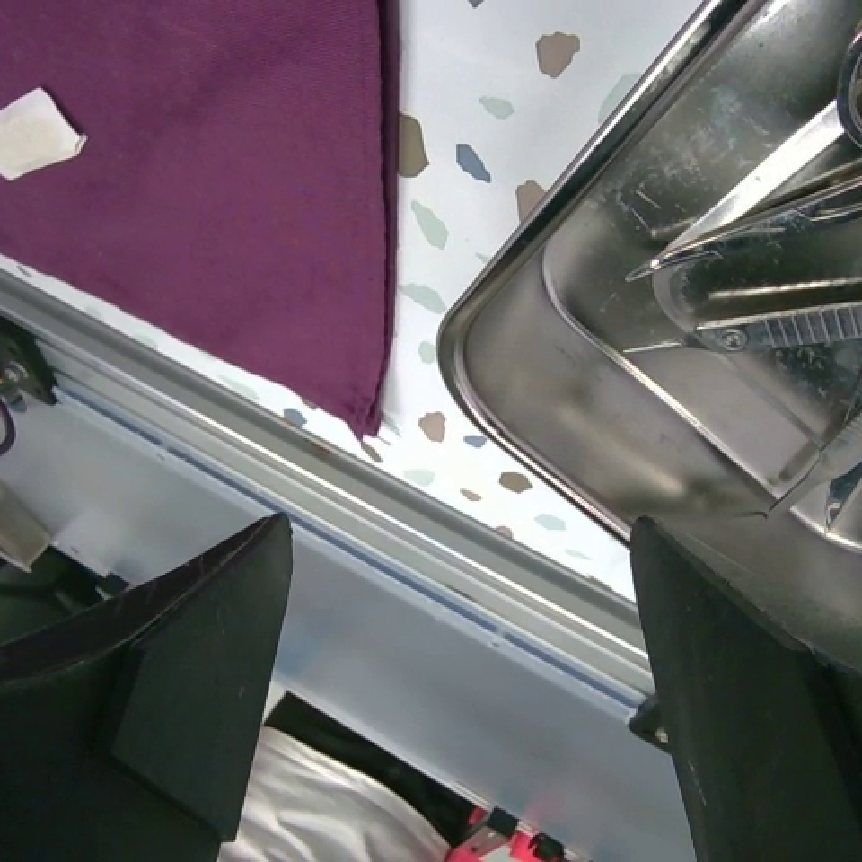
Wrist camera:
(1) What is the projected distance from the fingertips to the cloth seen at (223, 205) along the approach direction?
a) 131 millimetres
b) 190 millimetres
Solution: a)
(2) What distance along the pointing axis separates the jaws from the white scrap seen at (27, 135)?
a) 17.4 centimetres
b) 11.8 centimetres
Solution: a)
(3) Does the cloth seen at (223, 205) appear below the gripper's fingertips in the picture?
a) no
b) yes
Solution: a)
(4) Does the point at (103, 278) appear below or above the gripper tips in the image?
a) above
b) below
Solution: a)
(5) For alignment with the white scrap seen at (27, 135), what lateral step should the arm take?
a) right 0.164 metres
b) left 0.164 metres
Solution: b)
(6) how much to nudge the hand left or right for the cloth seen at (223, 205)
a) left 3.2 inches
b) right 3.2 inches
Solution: a)
